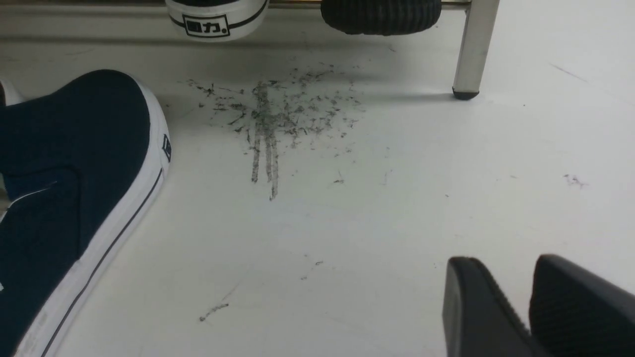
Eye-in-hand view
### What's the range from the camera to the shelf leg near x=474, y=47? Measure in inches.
About 14.1 inches.

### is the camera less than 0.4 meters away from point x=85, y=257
Yep.

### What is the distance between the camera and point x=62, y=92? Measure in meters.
About 0.314 meters.

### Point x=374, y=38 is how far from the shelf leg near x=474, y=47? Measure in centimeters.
About 14.7 centimeters.

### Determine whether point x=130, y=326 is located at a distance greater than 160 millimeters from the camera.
Yep.

